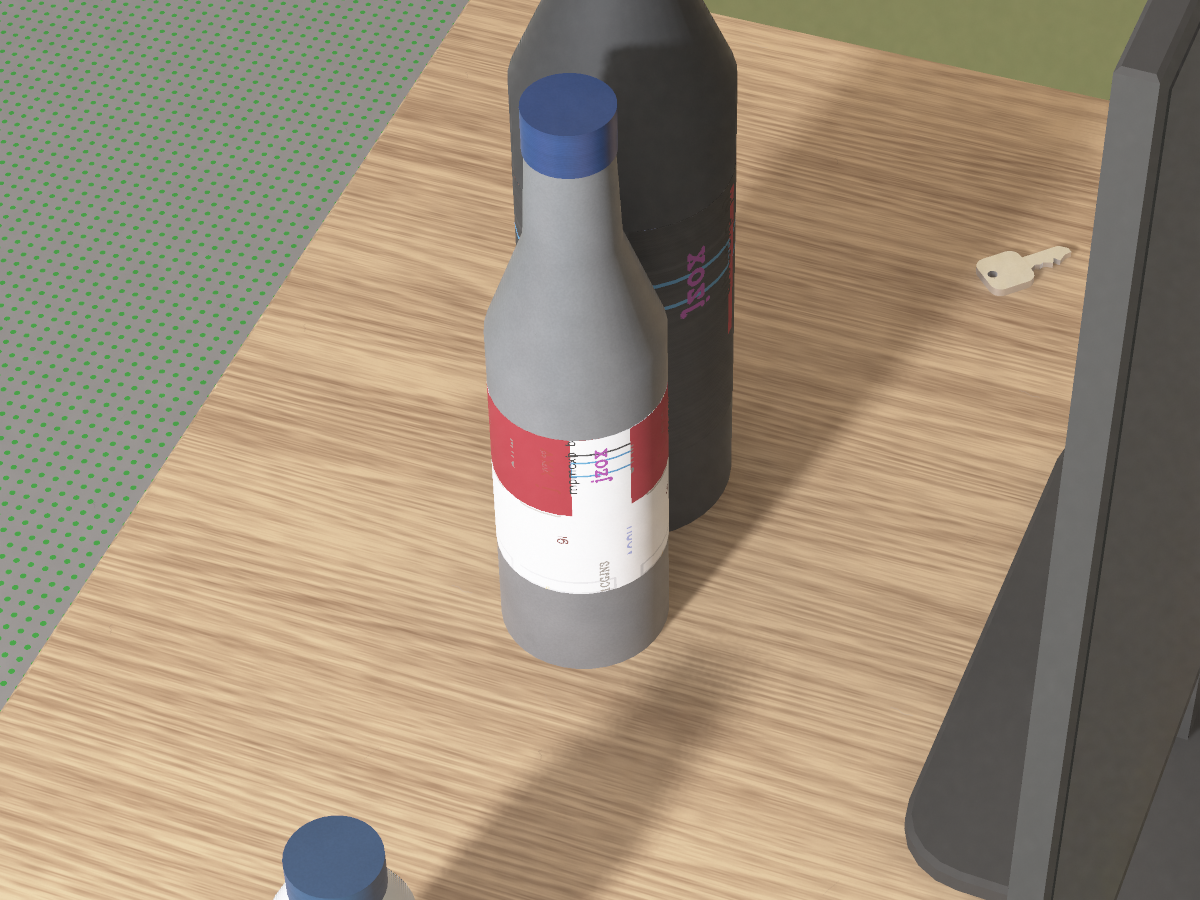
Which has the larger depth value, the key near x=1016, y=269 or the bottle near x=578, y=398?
key
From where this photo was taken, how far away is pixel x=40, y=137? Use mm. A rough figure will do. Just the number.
2410
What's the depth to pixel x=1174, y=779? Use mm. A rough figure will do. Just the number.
1031
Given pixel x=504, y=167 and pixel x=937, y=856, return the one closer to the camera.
pixel x=937, y=856
